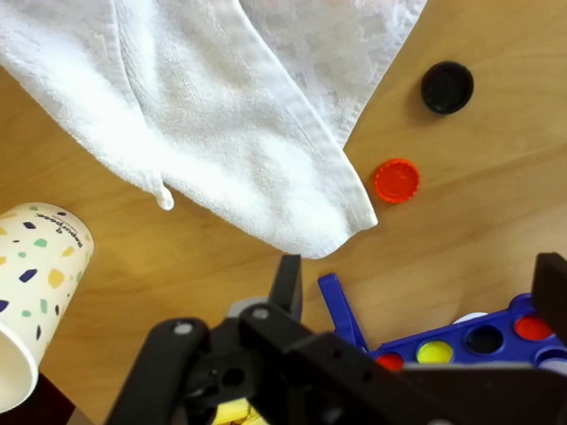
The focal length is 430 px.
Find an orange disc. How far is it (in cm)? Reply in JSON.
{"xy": [397, 176], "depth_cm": 29.7}
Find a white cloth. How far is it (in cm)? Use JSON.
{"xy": [156, 75], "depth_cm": 24.1}
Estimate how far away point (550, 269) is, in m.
0.146
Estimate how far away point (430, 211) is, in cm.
31.8
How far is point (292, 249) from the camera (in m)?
0.297
